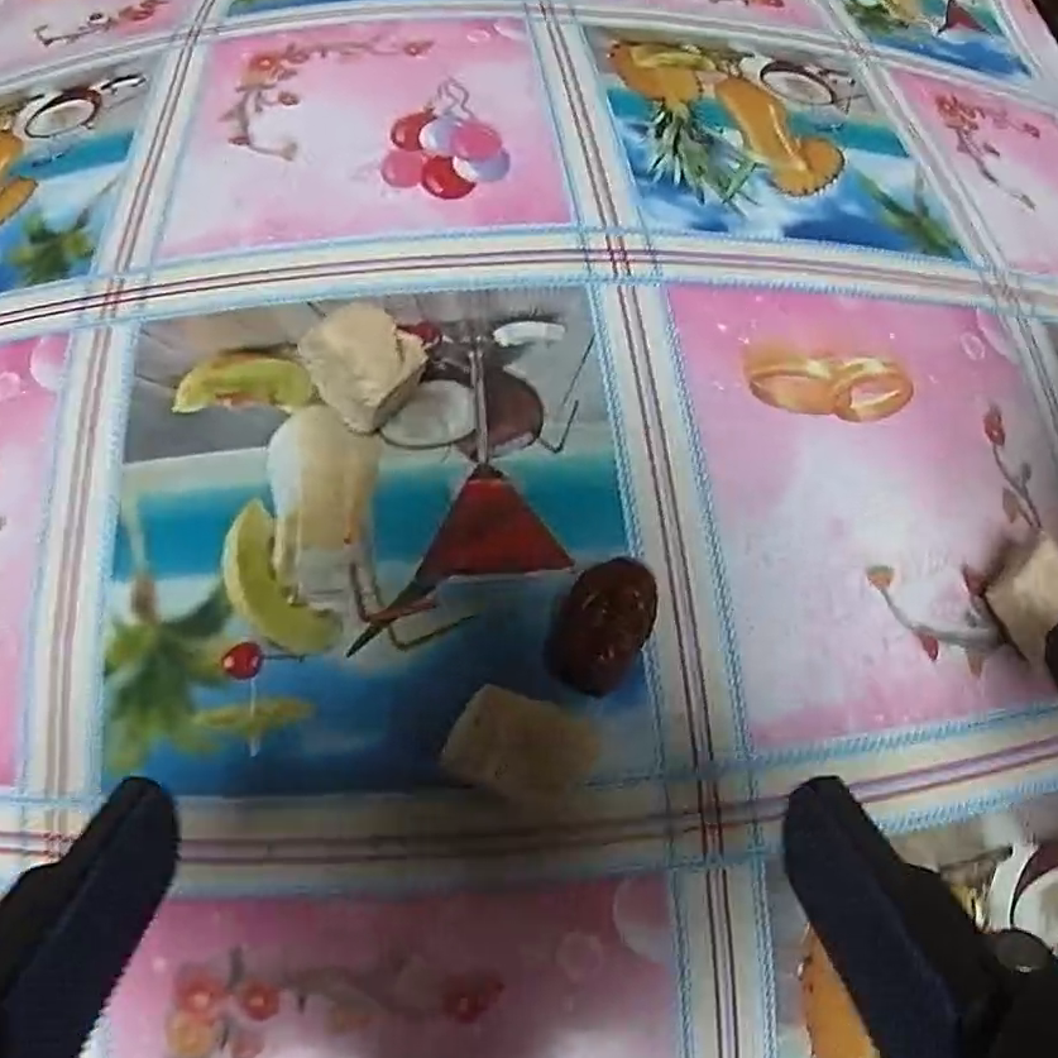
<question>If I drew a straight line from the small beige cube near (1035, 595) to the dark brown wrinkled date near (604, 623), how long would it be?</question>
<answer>4.3 in</answer>
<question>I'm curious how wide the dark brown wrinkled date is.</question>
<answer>0.8 in</answer>
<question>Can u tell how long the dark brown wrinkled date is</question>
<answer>1.2 in</answer>
